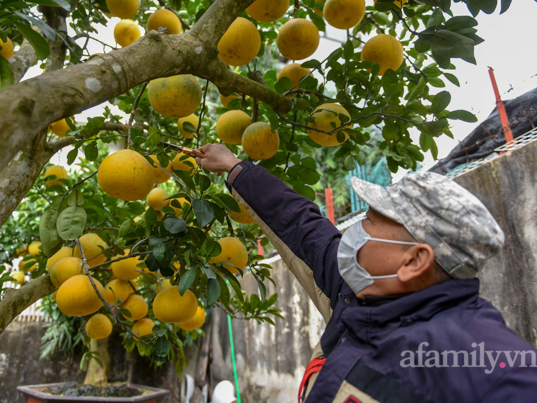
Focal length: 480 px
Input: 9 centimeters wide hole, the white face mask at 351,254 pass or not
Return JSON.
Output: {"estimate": false}
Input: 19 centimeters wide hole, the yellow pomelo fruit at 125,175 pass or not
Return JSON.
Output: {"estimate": true}
